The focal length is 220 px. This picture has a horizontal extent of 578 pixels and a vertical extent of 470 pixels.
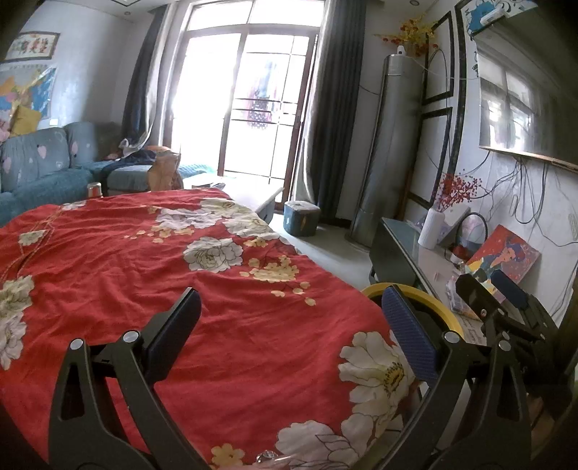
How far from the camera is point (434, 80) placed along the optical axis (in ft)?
4.228

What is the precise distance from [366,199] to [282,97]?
1434 mm

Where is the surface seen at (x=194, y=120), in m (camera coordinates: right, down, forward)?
(-1.144, -1.323, 2.294)

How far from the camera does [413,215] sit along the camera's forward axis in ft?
5.490

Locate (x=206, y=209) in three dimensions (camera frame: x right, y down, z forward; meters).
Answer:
(-0.230, -0.059, 0.591)

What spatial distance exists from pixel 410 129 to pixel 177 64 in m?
2.736

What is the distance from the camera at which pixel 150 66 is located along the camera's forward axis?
1694 mm

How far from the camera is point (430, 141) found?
4.768 feet

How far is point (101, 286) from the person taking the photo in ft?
0.753

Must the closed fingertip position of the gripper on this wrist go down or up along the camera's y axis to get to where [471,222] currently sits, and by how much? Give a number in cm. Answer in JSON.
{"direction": "up", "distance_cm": 7.7}

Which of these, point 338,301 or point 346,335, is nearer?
point 346,335

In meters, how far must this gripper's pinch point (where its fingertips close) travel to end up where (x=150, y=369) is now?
0.091

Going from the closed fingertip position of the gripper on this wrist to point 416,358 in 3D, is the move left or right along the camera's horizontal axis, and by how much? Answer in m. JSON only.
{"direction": "right", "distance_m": 0.052}

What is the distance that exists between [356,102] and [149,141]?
92.78 inches

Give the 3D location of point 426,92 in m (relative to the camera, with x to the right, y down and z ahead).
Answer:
(1.270, -1.268, 1.462)

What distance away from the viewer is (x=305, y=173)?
201.6 cm

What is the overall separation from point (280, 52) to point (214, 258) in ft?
8.354

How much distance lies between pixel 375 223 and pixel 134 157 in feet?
7.998

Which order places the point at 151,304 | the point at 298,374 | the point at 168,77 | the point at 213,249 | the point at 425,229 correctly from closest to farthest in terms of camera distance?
the point at 298,374 → the point at 151,304 → the point at 213,249 → the point at 425,229 → the point at 168,77

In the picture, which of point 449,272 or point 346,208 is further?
point 346,208

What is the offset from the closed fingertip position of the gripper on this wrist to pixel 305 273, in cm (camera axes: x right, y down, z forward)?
(2.8, 4.0, 25.1)

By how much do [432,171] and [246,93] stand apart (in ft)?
6.817

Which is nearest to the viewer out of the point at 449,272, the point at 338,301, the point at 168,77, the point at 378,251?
the point at 338,301

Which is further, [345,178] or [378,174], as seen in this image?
[345,178]

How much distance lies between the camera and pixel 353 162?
79.98 inches

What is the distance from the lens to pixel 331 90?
1.702 meters

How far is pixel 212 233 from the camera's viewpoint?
0.444 m
